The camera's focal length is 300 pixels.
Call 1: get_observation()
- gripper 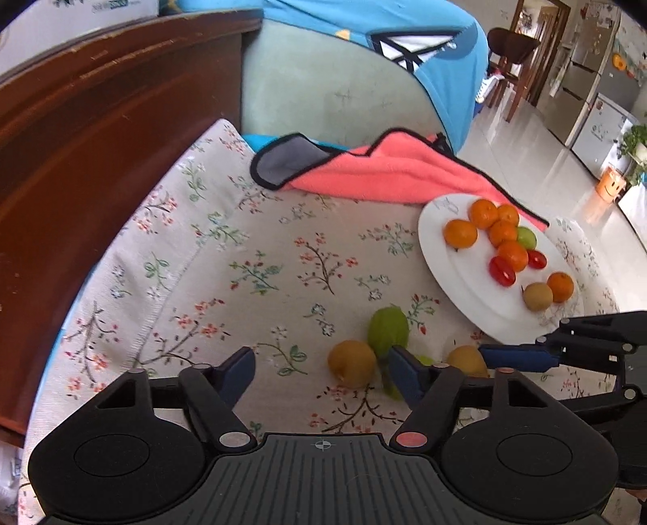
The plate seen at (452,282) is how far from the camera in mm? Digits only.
230
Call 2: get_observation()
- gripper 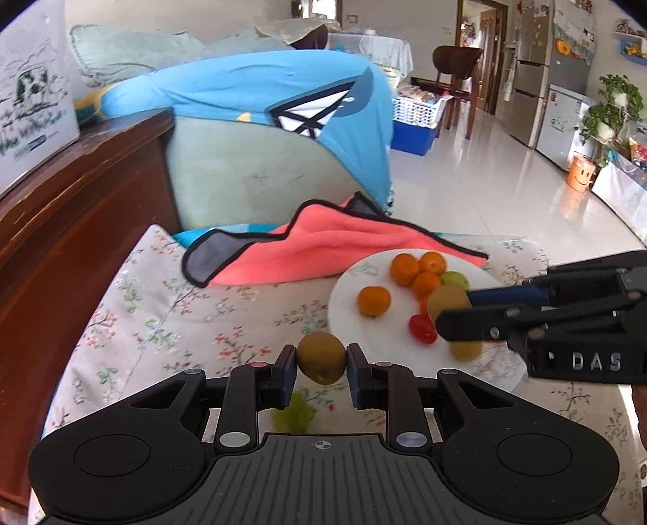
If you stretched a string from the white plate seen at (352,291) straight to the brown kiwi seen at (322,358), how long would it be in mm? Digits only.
166
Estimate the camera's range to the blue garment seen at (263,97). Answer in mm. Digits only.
313
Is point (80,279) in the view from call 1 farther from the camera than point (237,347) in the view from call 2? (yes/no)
No.
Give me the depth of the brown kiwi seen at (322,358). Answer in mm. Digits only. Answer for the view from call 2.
138
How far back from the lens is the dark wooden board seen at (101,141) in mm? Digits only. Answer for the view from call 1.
145
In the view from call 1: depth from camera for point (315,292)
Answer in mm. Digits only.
217
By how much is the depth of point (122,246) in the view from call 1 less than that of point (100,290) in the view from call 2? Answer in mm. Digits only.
72
